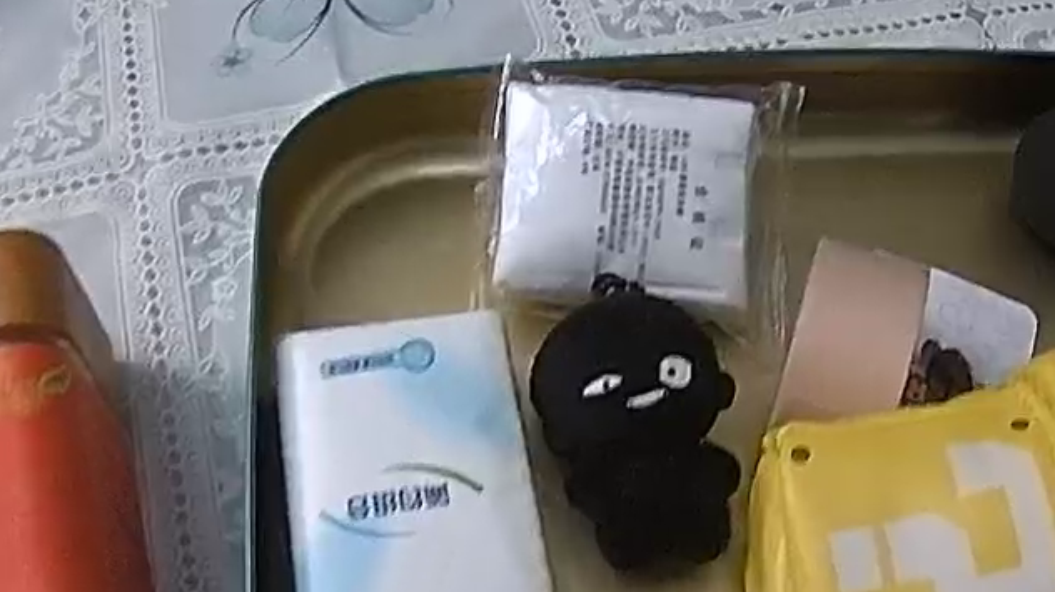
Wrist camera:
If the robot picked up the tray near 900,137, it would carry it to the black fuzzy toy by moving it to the left in the frame.
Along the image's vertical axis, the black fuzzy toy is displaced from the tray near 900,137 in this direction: down.
